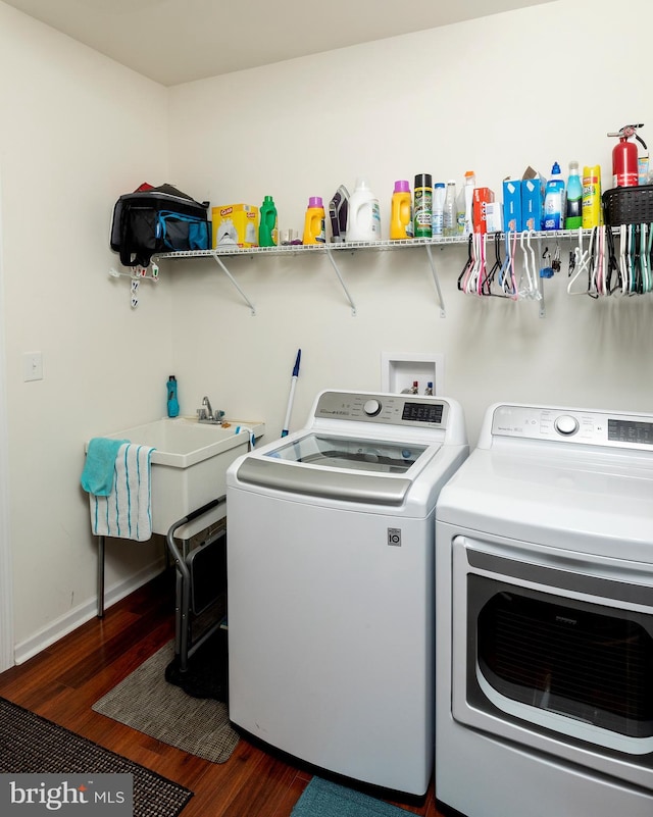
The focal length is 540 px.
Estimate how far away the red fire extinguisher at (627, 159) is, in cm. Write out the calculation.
Edges: (625, 125), (633, 186)
Physical span ≈ 19.7 cm
Span in the image = √((633 - 625)² + (186 - 125)²) = 62 px
Distance from the camera = focal length × physical span / span in the image = 540 × 19.7 / 62 = 171.6 cm
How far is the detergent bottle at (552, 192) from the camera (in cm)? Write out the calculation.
Edges: (557, 162), (552, 230)
Physical span ≈ 23.0 cm
Span in the image = √((557 - 552)² + (230 - 162)²) = 68 px
Distance from the camera = focal length × physical span / span in the image = 540 × 23.0 / 68 = 182.6 cm
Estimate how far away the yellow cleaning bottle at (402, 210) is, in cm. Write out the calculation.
Edges: (402, 180), (399, 240)
Physical span ≈ 23.2 cm
Span in the image = √((402 - 399)² + (240 - 180)²) = 60 px
Distance from the camera = focal length × physical span / span in the image = 540 × 23.2 / 60 = 208.8 cm
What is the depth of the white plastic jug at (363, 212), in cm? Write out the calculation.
Edges: (363, 181), (363, 243)
Physical span ≈ 24.6 cm
Span in the image = 243 - 181 = 62 px
Distance from the camera = focal length × physical span / span in the image = 540 × 24.6 / 62 = 214.3 cm
